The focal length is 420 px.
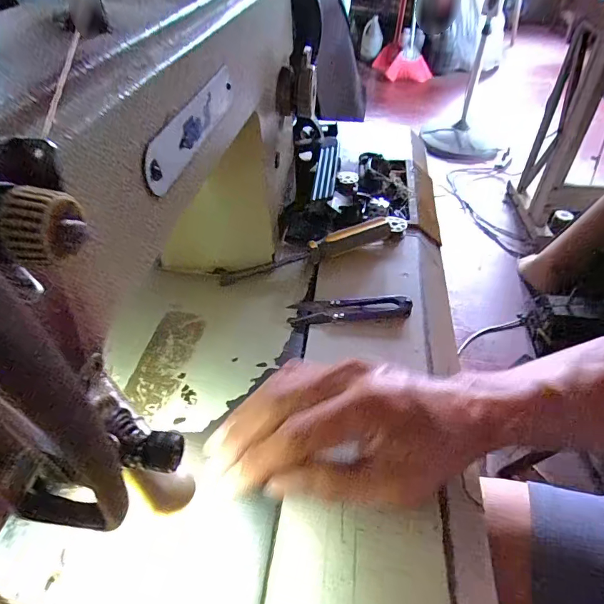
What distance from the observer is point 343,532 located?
23.3 centimetres

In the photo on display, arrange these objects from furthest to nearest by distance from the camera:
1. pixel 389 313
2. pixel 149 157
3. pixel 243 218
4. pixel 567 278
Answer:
pixel 567 278 → pixel 243 218 → pixel 389 313 → pixel 149 157

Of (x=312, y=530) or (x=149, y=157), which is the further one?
(x=312, y=530)

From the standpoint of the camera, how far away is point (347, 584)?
21.6 cm

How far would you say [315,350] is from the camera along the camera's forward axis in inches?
13.18

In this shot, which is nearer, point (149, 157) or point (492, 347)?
point (149, 157)

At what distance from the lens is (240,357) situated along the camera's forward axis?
1.057ft

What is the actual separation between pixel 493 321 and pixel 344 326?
4.074ft

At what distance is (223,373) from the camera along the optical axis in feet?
1.023

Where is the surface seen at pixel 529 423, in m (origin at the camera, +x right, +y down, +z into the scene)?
(0.134, 0.072, 0.250)

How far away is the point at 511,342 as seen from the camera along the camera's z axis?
1371 millimetres

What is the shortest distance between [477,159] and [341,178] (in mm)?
1986

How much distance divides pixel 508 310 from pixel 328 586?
1449 mm

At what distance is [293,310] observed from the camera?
1.161ft

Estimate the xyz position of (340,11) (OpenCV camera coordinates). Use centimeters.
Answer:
(11.4, -85.1, 124.1)

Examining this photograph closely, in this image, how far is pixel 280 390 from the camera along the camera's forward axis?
0.224 metres

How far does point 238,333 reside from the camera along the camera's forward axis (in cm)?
34.0

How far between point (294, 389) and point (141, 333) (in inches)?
6.95

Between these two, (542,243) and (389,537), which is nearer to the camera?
(389,537)

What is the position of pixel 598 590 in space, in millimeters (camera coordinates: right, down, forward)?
(244, 237, 348)

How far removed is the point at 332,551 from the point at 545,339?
1.266 m

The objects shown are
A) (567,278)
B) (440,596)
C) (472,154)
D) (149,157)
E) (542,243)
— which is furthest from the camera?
(472,154)

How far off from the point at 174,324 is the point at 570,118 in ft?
6.461
